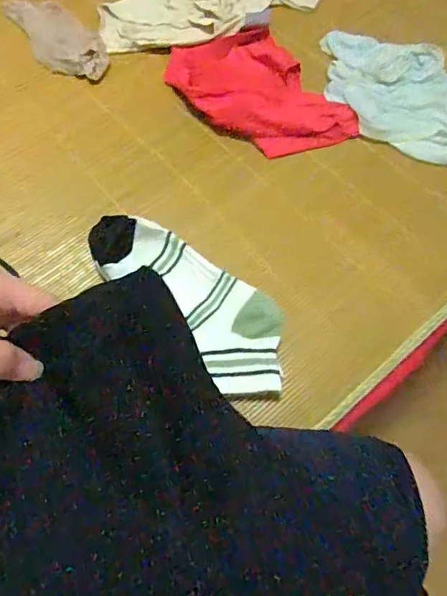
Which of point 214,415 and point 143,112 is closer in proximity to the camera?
point 214,415

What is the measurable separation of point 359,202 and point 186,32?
308 mm

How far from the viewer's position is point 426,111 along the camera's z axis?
57.3cm

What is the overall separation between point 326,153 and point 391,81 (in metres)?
0.135

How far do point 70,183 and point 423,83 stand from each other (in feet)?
1.379

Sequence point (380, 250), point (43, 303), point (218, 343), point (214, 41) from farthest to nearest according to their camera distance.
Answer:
point (214, 41), point (380, 250), point (218, 343), point (43, 303)

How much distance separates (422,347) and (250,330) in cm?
17.1

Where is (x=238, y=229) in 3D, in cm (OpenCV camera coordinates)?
(1.5, -7.1, 52.0)

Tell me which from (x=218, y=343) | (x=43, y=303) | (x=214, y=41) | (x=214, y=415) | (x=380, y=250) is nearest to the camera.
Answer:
(x=43, y=303)

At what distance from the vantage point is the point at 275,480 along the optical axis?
0.350 metres

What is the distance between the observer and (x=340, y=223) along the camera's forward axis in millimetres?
527

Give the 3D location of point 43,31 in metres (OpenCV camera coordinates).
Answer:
(-0.227, -0.337, 0.611)

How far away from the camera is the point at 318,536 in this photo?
0.331 meters

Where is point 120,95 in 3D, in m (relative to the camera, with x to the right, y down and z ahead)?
(-0.121, -0.239, 0.579)

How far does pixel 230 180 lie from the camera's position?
0.537 m

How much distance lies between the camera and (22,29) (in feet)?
2.025

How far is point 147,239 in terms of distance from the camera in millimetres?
482

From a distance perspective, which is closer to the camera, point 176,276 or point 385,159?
point 176,276

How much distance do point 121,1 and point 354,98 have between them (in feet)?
1.131

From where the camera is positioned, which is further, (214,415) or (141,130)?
(141,130)

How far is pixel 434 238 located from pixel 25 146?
0.445 m

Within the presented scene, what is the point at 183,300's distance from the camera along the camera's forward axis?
473 millimetres

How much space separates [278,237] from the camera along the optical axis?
1.697 ft
